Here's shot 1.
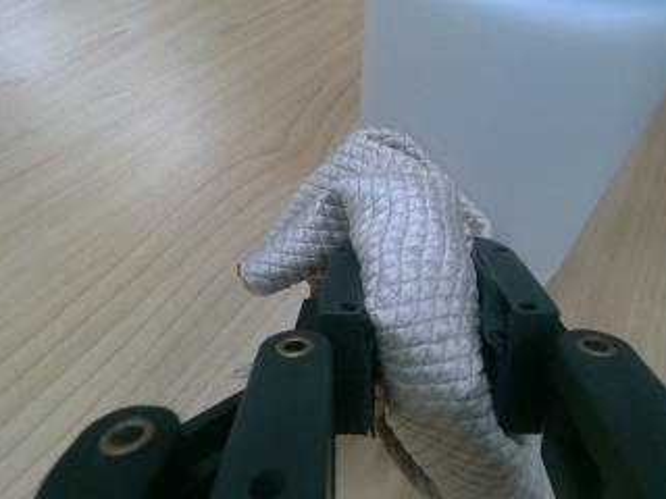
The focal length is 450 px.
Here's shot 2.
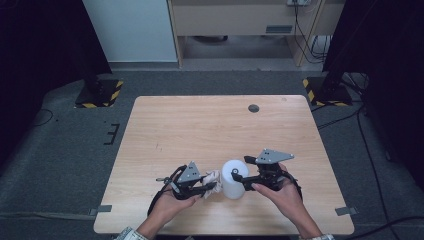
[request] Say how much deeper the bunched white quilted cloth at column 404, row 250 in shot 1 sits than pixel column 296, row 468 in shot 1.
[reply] It's 3.2 centimeters farther away.
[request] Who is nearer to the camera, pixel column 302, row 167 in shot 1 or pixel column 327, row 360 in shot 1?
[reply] Pretty sure it's pixel column 327, row 360 in shot 1.
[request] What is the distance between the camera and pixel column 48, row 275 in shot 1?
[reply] I'd say 19.2 centimeters.
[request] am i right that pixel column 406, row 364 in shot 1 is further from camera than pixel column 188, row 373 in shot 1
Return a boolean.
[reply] false
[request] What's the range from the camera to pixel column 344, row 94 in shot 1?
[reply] It's roughly 27.0 centimeters from the lens.
